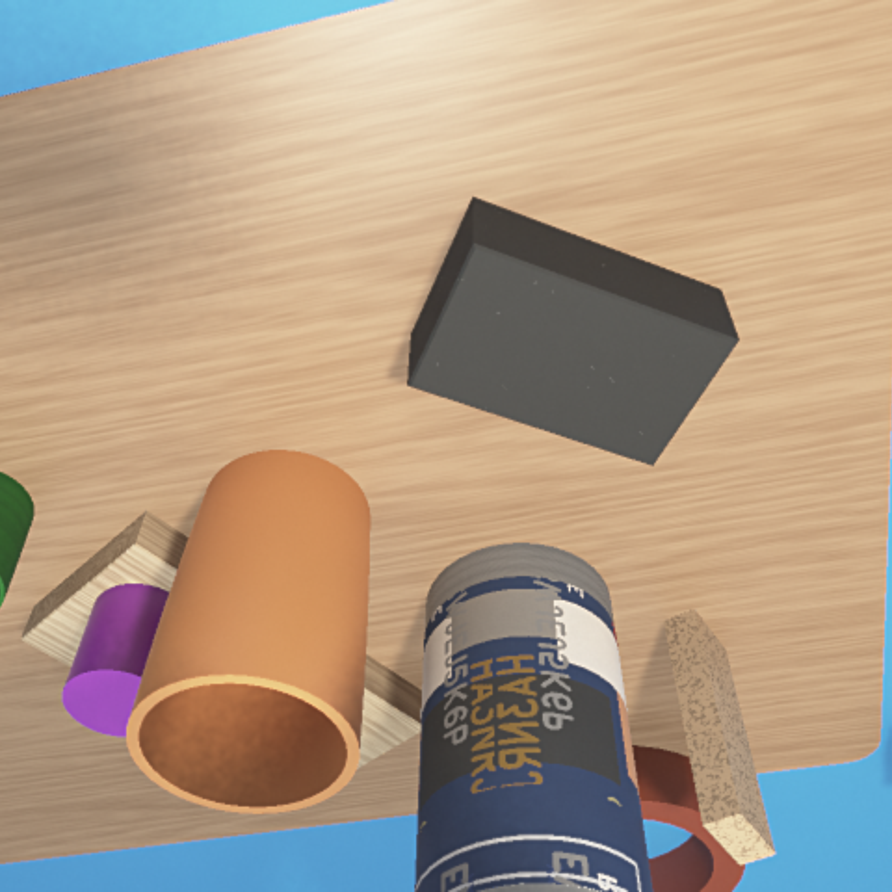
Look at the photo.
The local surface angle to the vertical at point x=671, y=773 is 0 deg.
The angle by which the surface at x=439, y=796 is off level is 90 deg.
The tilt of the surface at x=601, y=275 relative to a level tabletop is 90 deg.
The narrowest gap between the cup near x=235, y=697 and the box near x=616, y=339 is 5.2 cm.
